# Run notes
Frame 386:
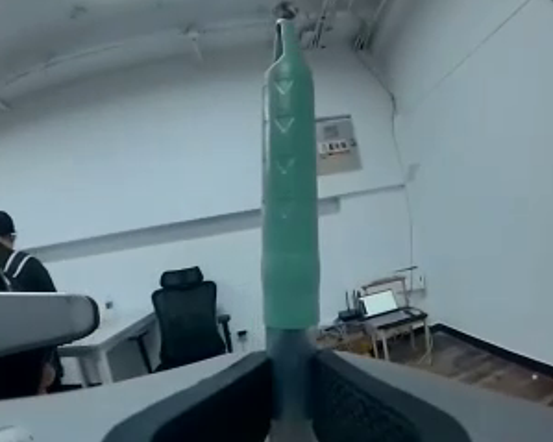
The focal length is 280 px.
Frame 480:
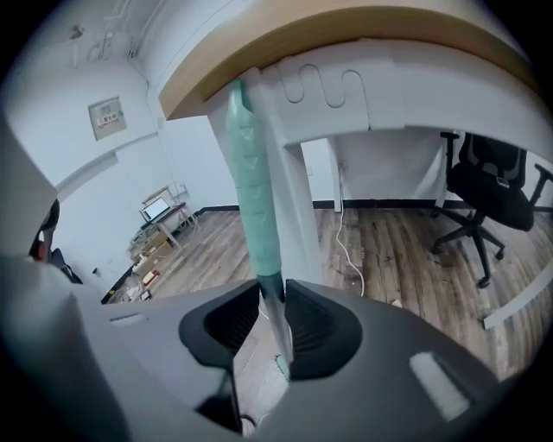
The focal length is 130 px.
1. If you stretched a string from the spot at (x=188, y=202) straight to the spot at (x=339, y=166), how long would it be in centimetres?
211
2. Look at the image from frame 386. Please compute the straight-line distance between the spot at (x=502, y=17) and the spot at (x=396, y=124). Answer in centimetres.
142
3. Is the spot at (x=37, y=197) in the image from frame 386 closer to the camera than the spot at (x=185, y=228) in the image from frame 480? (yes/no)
No.
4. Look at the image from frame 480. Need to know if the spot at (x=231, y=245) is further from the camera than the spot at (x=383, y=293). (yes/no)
Yes.
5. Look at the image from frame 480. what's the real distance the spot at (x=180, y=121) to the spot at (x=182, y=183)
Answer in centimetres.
93
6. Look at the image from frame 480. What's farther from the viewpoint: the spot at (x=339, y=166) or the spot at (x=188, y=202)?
spot at (x=188, y=202)
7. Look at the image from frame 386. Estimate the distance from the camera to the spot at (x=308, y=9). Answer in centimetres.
213
